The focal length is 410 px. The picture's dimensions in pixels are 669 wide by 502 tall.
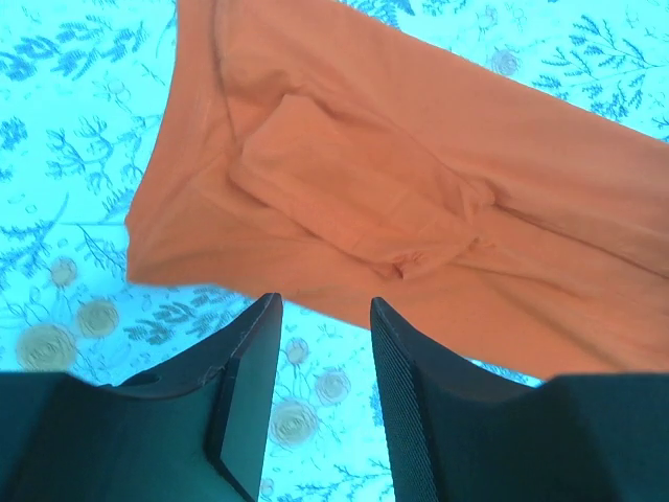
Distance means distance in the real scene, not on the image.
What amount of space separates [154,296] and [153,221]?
0.053m

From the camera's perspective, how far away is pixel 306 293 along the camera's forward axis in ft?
0.999

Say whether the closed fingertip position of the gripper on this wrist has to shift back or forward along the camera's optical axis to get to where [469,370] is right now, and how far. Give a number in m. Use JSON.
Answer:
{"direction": "back", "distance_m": 0.069}

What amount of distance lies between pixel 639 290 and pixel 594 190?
9.6 centimetres

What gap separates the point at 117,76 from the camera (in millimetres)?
281

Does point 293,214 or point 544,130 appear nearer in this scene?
point 293,214

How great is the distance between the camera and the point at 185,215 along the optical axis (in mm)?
291

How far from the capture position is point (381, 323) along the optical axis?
116 millimetres

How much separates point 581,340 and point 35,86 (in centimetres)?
45.3

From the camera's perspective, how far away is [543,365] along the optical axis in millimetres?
333

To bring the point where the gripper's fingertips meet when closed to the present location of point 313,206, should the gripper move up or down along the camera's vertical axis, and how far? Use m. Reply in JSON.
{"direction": "up", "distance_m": 0.053}

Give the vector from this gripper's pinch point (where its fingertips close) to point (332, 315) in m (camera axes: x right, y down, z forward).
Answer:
(0.006, 0.027, 0.159)

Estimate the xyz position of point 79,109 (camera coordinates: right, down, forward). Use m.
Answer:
(-0.169, -0.100, 0.279)

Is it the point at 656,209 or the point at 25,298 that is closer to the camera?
the point at 25,298

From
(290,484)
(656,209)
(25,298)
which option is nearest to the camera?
(25,298)

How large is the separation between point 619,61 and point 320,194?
0.270 meters

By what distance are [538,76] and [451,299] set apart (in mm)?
190

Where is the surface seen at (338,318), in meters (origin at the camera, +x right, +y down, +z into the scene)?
(0.009, 0.048, 0.309)

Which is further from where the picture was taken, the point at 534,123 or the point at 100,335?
the point at 534,123

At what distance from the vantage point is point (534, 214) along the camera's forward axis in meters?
0.320

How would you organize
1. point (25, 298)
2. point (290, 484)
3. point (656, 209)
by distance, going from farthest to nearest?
point (656, 209) > point (290, 484) > point (25, 298)

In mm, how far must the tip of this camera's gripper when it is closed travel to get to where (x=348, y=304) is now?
162

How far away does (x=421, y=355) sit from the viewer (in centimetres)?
9.0

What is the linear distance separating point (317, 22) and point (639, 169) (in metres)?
0.284

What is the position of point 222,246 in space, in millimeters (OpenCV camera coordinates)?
(-75, -6, 295)

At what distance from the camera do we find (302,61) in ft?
0.973

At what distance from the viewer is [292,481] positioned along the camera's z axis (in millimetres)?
309
